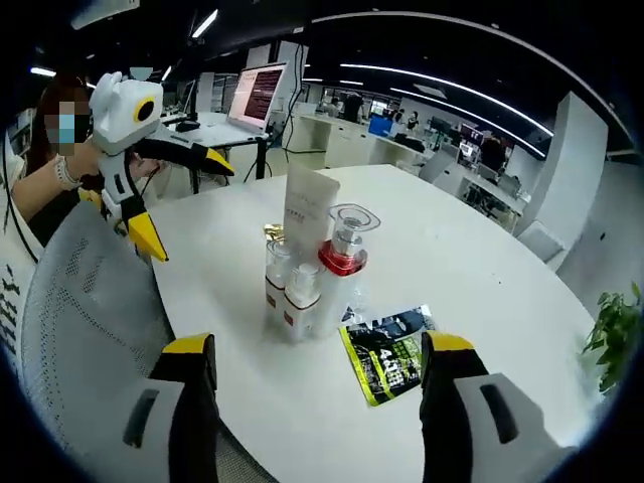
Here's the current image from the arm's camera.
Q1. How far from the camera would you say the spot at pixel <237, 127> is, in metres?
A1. The depth is 0.626 m.

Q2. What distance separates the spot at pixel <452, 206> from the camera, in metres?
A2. About 0.780 m.

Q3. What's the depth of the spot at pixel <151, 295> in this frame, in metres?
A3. Depth: 0.244 m.

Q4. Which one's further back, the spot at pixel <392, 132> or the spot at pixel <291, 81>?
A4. The farther one is the spot at pixel <291, 81>.

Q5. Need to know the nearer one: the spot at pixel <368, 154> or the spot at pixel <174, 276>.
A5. The spot at pixel <174, 276>, by the look of it.

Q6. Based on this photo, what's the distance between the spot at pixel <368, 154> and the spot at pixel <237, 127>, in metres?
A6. I get 2.140 m.

